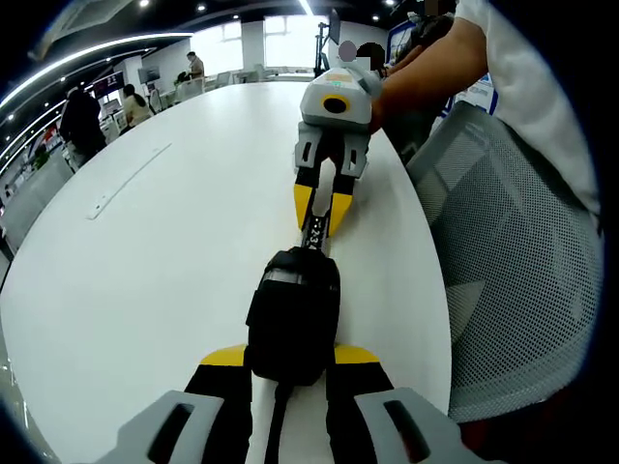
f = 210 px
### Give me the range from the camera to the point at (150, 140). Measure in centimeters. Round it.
48 cm.

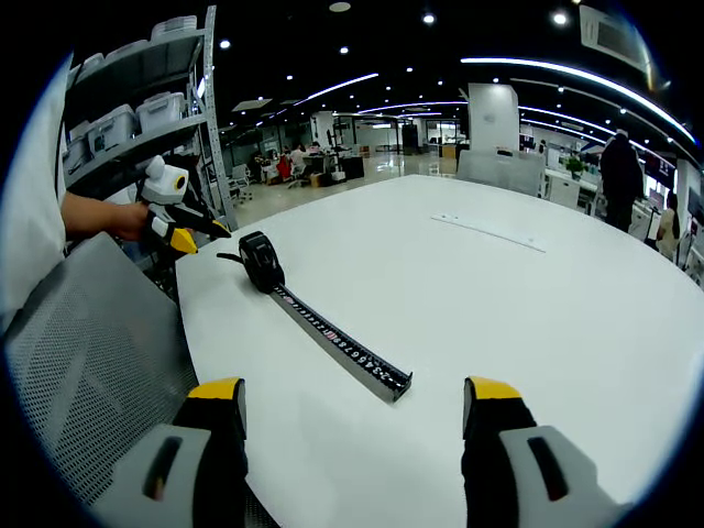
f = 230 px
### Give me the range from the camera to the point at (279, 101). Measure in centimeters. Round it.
444 cm.

